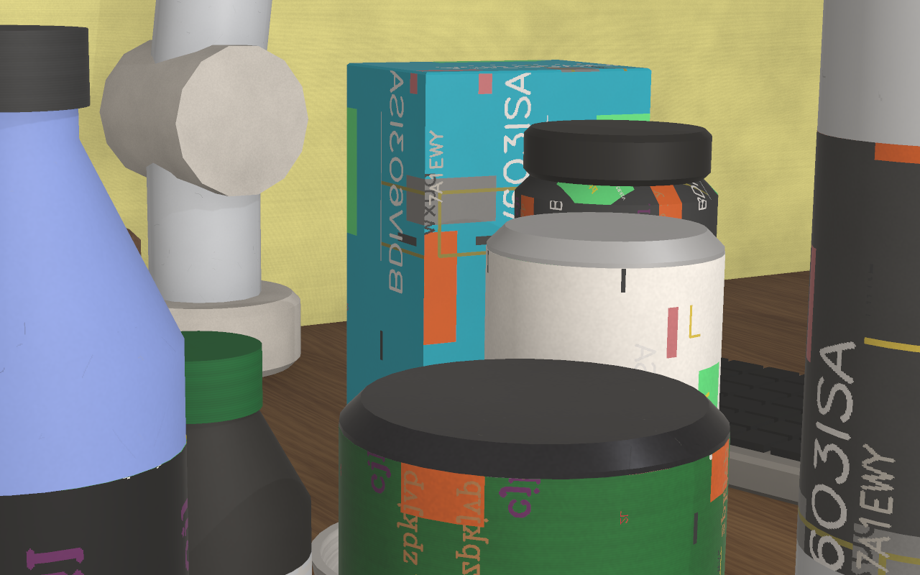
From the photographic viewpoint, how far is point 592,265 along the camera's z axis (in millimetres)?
356

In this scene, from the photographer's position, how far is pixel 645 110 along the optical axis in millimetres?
613

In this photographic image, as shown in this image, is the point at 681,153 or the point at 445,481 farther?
the point at 681,153

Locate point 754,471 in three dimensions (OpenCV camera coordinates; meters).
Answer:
(0.109, 0.068, 0.631)

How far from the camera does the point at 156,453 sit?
0.287 m

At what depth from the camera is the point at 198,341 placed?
362 mm

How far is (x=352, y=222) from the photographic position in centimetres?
62.9

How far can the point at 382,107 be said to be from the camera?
1.970ft

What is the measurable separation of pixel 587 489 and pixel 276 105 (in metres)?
0.530

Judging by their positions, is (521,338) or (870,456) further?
(870,456)

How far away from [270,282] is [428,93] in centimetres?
30.6

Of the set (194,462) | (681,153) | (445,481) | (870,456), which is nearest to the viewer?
(445,481)

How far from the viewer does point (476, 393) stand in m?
0.327

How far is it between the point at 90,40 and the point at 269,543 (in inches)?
21.22

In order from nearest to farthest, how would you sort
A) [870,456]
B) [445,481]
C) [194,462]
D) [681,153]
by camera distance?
[445,481], [194,462], [870,456], [681,153]

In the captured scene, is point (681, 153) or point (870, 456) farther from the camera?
point (681, 153)

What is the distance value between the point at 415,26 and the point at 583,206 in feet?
1.485

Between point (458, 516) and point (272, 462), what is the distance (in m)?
0.074

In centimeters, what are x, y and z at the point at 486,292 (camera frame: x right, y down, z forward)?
(0.6, 0.1, 38.0)

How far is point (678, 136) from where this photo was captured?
0.504 m

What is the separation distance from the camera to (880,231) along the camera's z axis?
1.358ft

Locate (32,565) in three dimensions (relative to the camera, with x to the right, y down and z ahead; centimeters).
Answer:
(-6.8, 4.4, 27.3)

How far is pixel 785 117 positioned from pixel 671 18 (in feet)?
0.374
